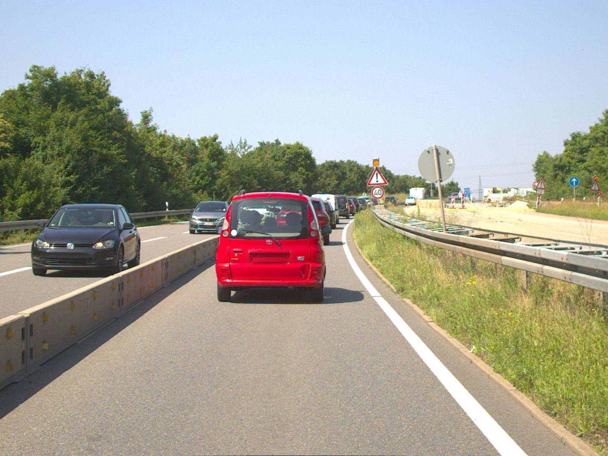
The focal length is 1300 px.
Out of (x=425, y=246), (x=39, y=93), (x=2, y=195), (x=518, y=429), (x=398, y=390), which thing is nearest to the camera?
(x=518, y=429)

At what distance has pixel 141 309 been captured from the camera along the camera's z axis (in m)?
18.1

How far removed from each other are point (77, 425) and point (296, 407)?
1698 millimetres

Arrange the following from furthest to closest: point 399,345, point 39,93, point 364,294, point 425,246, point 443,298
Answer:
point 39,93 > point 425,246 > point 364,294 > point 443,298 > point 399,345

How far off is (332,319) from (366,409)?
7304 mm

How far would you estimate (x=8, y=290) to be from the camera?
21.6m

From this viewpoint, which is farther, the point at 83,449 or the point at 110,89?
the point at 110,89

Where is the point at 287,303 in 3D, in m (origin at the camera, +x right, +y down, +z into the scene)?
(-0.25, 1.10, 19.25)

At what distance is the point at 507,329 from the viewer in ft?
43.8

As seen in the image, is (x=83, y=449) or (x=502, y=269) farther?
(x=502, y=269)

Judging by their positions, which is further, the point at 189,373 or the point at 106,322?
the point at 106,322

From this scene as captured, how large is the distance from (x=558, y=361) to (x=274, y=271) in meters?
9.21

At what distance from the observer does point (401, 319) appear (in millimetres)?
16810

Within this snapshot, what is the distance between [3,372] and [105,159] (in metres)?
60.9

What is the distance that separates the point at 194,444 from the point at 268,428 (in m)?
0.72

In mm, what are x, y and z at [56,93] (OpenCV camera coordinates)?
(-13882, -7491, 72883)

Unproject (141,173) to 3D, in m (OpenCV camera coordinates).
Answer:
(-9.69, -3.25, 77.61)

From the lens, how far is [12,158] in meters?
66.9

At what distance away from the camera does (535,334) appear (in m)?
12.3

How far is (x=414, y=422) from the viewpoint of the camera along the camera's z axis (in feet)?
29.7

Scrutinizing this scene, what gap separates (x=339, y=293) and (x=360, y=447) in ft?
42.7

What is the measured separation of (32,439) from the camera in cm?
829

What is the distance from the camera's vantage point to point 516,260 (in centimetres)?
1663
